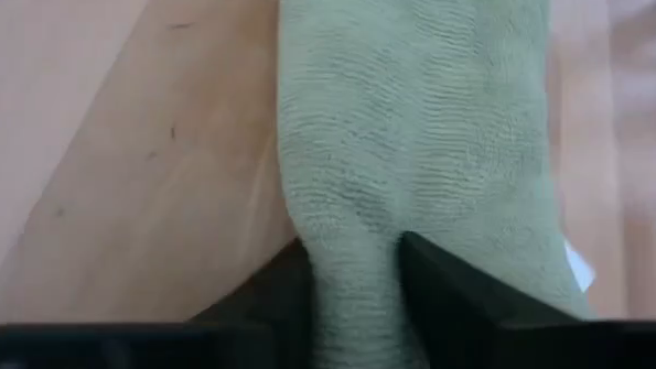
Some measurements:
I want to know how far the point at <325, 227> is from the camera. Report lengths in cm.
9.4

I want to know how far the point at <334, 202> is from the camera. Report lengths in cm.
9.6

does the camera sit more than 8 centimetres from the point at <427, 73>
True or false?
true

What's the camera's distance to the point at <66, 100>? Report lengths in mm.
87

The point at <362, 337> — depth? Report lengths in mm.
90

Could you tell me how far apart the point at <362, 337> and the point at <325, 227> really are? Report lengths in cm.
2.9

